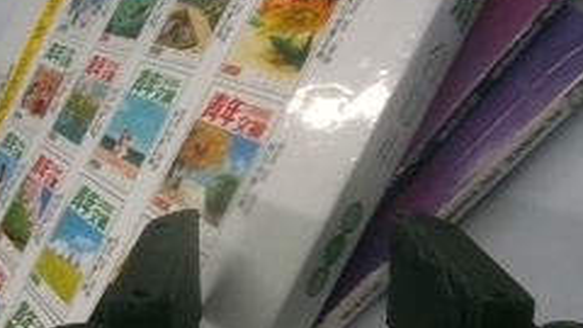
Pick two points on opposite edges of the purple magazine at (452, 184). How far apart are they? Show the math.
Physical span ≈ 1.4 cm
Opposite edges: (426, 158), (472, 204)
Span in pixels = sqrt((472 - 426)^2 + (204 - 158)^2) = 65 px
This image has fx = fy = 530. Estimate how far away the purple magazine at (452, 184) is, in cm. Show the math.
Distance from the camera = focal length * physical span / span in pixels = 530 * 1.4 / 65 = 11.4 cm
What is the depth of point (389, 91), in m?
0.11
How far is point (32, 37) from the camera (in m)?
0.20
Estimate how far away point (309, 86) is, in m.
0.12
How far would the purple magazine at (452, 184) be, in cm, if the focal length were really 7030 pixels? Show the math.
Distance from the camera = focal length * physical span / span in pixels = 7030 * 1.4 / 65 = 151.4 cm
